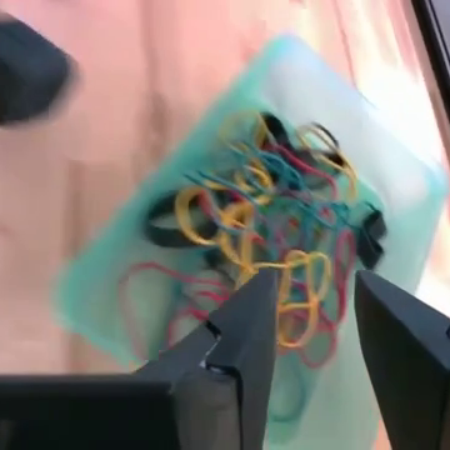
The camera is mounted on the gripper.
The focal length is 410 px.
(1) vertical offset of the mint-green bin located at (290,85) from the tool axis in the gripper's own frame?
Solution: up 4.3 centimetres
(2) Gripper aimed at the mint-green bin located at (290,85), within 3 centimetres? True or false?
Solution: false
